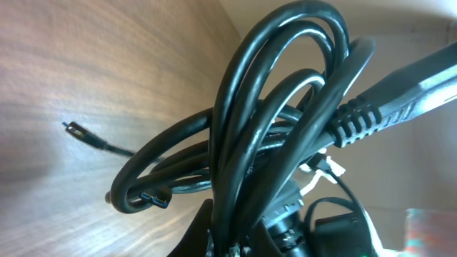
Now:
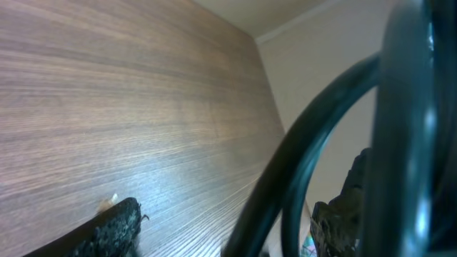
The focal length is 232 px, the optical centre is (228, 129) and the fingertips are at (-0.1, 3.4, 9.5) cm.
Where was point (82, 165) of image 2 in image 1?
[51, 95]
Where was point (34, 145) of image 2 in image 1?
[7, 54]
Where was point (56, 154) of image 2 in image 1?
[28, 74]
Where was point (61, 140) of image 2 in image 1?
[36, 60]
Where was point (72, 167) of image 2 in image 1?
[39, 93]
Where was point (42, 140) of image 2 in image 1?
[18, 53]
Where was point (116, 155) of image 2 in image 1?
[86, 98]
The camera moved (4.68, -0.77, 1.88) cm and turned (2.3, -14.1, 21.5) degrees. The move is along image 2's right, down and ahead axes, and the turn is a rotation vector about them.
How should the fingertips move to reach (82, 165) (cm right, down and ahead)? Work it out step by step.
In image 1: (51, 95)
Lens distortion: small
Without the rotation = (51, 95) rotated by (-2.3, 14.1, -21.5) degrees = (129, 157)
Disparity in x = 129 - 82 = 47 px
Pixels from centre = 129 - 228 = -99 px
Depth = (focal length * move right - pixels from centre * move ahead) / disparity = (232 * 4.68 - (-99) * 1.88) / 47 = (1085.76 - (-186.12)) / 47 = 1271.88 / 47 = 27.1 cm
Right of the camera ~ -17.3 cm
Down from the camera ~ 4.3 cm
From the fingertips = (right, down, depth) - fingertips = (-17.3, 4.3, 27.1) - (-0.1, 3.4, 9.5) = (-17.2, 0.9, 17.6) cm
Between the fingers? no
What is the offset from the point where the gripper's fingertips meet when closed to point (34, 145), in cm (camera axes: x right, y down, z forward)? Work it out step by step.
In image 1: (7, 54)
Lens distortion: small
Without the rotation = (7, 54) rotated by (-2.3, 14.1, -21.5) degrees = (89, 137)
Disparity in x = 89 - 34 = 55 px
Pixels from centre = 89 - 228 = -139 px
Depth = (focal length * move right - pixels from centre * move ahead) / disparity = (232 * 4.68 - (-139) * 1.88) / 55 = (1085.76 - (-261.32)) / 55 = 1347.08 / 55 = 24.5 cm
Right of the camera ~ -20.8 cm
Down from the camera ~ 1.8 cm
From the fingertips = (right, down, depth) - fingertips = (-20.8, 1.8, 24.5) - (-0.1, 3.4, 9.5) = (-20.7, -1.6, 15.0) cm
Between the fingers? no
